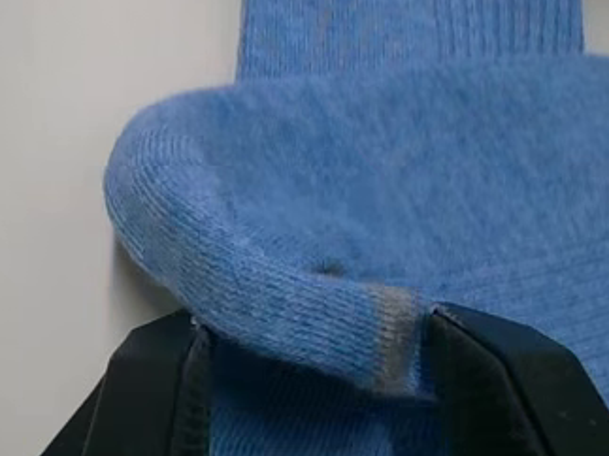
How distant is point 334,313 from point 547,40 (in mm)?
97

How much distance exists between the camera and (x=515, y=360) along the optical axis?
0.248ft

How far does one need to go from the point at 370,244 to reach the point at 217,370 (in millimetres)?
31

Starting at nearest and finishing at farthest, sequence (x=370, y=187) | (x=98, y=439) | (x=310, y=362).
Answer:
(x=98, y=439) → (x=310, y=362) → (x=370, y=187)

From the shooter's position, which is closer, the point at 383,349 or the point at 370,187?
the point at 383,349

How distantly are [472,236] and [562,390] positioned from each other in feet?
0.164

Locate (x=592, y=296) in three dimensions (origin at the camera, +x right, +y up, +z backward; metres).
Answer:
(0.046, -0.011, -0.119)

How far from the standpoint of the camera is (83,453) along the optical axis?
6.5 centimetres

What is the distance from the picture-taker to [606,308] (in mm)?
119

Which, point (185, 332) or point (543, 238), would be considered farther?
point (543, 238)

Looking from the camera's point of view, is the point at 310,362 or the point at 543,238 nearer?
the point at 310,362

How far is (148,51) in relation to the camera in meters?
0.131

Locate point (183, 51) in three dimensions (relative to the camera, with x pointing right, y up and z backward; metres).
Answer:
(-0.022, 0.032, -0.133)

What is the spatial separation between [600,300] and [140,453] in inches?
3.26

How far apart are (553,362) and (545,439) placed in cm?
1.2

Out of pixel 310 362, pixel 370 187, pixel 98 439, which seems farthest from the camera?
pixel 370 187

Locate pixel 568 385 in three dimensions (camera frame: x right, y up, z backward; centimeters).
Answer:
(2.6, -1.5, -7.3)

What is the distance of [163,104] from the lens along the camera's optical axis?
0.111 meters

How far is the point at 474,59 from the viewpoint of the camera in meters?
0.143

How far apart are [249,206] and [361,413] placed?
0.033 m

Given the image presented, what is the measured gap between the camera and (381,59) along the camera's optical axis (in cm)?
14.2

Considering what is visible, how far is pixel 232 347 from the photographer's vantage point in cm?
9.8

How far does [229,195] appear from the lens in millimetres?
106
